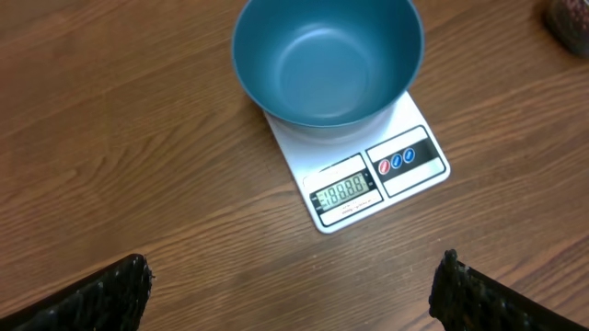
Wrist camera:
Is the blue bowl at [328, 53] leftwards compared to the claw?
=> No
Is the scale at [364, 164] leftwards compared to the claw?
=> No
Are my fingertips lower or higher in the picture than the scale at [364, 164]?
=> Lower
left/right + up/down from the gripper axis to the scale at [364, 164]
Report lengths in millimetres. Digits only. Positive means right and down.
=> [72, 63]
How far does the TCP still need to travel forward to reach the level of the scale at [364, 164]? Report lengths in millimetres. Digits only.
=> 211
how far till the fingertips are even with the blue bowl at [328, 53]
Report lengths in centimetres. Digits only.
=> 27.8
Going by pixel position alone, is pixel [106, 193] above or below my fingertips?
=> Above
